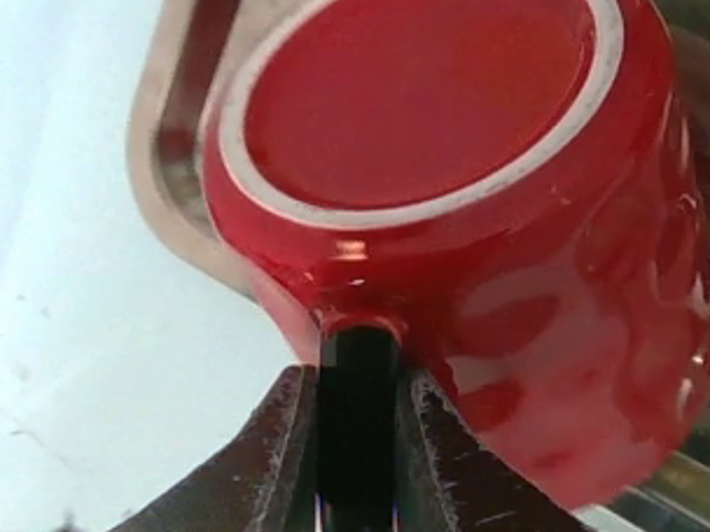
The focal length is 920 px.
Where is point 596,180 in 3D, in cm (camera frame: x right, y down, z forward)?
(3.4, -1.2, 12.9)

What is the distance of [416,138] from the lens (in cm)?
13.9

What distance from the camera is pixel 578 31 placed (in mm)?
138

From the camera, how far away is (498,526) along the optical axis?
0.082 meters

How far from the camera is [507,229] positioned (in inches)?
5.06

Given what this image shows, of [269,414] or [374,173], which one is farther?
[374,173]

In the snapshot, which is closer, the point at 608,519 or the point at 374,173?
the point at 374,173

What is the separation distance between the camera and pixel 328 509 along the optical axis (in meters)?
0.127

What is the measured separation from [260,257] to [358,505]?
0.041 m

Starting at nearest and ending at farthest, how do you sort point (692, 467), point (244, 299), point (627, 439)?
point (627, 439), point (692, 467), point (244, 299)

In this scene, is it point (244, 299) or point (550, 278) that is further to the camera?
point (244, 299)

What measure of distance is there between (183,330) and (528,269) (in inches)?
7.32

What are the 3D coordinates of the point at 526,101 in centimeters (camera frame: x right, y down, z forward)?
(2.5, -2.4, 13.4)

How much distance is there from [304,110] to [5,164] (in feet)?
0.706

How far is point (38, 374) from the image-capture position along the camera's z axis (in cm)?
33.4

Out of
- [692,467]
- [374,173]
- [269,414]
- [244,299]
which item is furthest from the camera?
[244,299]

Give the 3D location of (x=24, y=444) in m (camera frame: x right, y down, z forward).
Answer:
(-0.124, 0.067, 0.342)

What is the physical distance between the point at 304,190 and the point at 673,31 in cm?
12.3

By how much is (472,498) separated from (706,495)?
0.511 feet

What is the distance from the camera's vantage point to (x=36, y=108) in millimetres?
321

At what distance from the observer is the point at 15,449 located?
34.4 centimetres

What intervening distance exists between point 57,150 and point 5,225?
0.038 meters

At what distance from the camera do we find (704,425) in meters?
0.221
